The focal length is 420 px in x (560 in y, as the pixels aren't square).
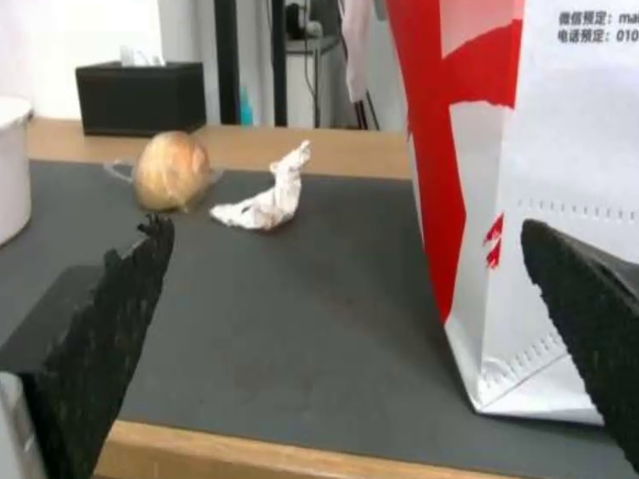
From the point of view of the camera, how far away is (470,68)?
214 mm

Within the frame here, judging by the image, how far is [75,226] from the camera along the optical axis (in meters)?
0.467

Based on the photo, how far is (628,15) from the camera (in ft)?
0.606

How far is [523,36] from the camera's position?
19.7 centimetres

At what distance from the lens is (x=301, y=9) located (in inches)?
83.54

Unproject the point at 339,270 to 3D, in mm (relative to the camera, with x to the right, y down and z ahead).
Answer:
(19, 21, 389)

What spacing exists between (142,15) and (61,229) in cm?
51.2

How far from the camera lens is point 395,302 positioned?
346mm

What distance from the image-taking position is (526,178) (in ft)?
0.696

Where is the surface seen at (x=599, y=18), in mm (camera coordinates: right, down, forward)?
(126, -75, 188)

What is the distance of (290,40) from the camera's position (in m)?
1.938

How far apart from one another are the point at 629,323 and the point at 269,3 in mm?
1493

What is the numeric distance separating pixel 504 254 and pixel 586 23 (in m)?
0.090

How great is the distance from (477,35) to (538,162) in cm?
5.7

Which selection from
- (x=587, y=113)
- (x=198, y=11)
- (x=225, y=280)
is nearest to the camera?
(x=587, y=113)

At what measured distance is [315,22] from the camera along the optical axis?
221.7 cm

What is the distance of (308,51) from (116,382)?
1.985 m

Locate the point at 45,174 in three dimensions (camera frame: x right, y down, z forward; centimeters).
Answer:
(-39.5, -7.0, 60.0)

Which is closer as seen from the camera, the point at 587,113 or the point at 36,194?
the point at 587,113

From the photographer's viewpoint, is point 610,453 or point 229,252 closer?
point 610,453

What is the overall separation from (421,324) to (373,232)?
142mm

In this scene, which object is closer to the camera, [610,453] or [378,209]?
[610,453]

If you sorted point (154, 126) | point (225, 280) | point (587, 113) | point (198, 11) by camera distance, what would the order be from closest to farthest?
point (587, 113)
point (225, 280)
point (154, 126)
point (198, 11)
